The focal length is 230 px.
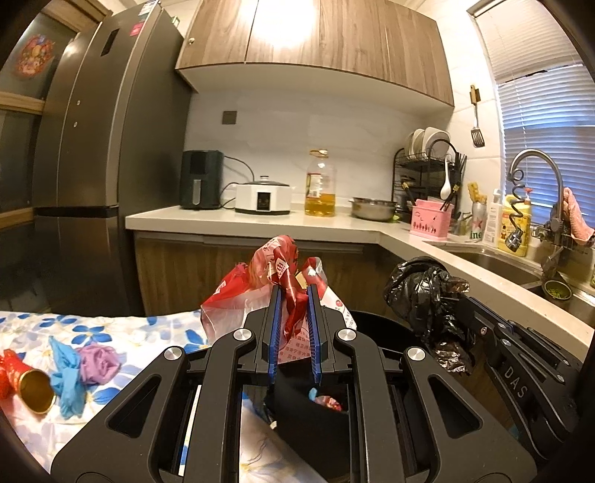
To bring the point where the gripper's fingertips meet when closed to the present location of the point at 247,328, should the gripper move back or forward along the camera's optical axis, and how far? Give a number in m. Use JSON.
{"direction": "back", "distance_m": 0.051}

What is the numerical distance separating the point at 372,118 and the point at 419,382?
149.3 cm

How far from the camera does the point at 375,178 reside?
1316mm

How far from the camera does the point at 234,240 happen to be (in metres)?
0.774

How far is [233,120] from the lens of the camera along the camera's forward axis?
3.909 feet

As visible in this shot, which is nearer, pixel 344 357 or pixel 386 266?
pixel 344 357

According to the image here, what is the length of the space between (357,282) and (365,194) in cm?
68.6

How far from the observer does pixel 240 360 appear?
0.067 metres

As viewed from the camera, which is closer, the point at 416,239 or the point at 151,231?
the point at 416,239

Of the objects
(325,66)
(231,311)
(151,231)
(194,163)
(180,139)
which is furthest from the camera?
(180,139)

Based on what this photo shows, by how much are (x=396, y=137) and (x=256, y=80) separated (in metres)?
0.928

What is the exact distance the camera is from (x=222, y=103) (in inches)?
45.75

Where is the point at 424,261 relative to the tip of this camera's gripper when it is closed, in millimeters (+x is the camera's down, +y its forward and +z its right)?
(-13, 40, 111)

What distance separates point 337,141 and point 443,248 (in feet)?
2.916

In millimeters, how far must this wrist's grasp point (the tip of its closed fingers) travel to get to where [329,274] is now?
714

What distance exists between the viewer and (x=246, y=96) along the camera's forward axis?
1164 millimetres

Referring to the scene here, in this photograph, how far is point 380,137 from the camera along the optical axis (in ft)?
4.142

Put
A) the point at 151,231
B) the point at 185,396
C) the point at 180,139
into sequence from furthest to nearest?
the point at 180,139, the point at 151,231, the point at 185,396

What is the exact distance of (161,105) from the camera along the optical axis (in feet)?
2.656

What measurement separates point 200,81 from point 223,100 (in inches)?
8.28

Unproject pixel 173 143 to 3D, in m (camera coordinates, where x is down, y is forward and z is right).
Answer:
(-0.510, 1.035, -0.663)

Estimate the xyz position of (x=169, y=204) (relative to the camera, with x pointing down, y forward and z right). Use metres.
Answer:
(-0.171, 1.089, -0.678)

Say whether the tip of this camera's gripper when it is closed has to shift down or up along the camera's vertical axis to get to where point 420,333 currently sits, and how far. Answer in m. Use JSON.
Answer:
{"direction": "down", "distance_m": 0.038}

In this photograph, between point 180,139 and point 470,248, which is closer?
point 470,248

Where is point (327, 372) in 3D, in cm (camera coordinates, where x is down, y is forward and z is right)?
(4.5, 6.4, 1.1)

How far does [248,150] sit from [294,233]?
0.722 meters

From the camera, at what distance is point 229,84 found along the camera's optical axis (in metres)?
1.053
